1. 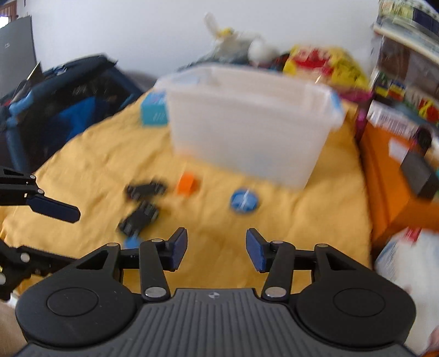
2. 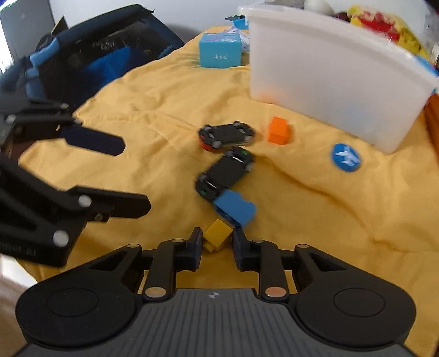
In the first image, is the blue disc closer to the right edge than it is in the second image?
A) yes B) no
B
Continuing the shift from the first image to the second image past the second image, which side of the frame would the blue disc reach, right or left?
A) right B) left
A
